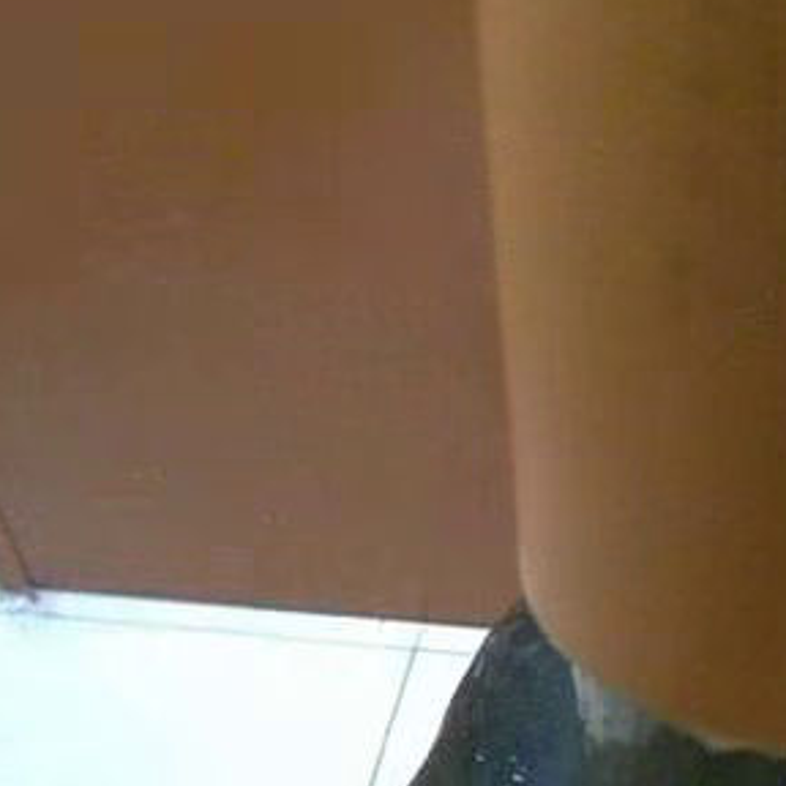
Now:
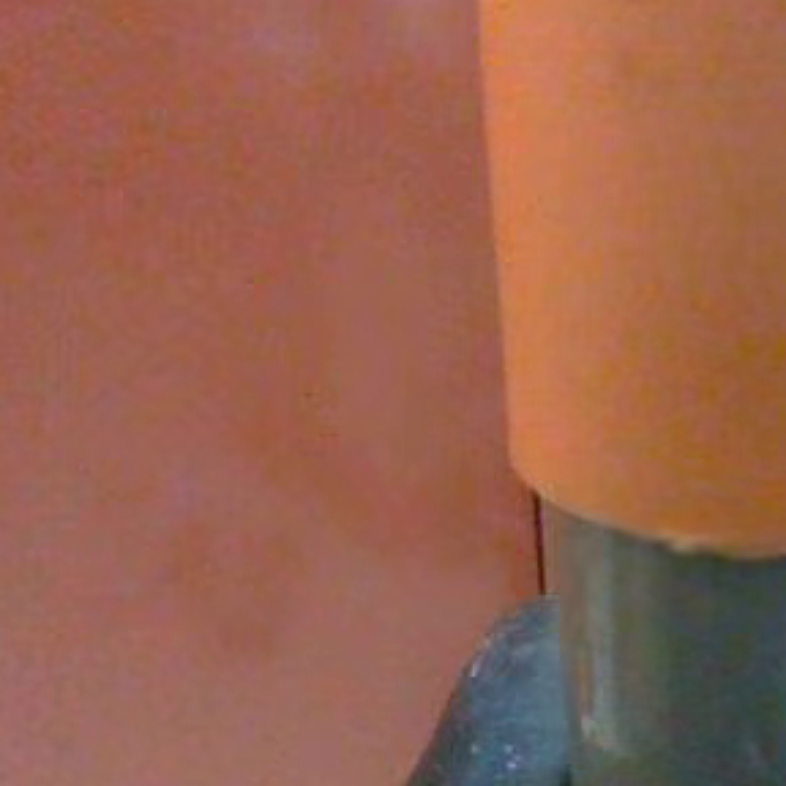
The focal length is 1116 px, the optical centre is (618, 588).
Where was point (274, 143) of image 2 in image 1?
out of view
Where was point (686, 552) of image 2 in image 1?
moved
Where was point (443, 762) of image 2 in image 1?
on the gripper
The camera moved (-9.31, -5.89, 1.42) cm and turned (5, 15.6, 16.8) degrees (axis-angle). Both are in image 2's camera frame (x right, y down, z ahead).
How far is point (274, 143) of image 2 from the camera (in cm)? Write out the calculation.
Match in image 1: out of view, so can't triangulate
Depth ≈ 66.3 cm
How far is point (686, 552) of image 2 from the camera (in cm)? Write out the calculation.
Match in image 1: it moved, so can't triangulate
Depth ≈ 5.9 cm
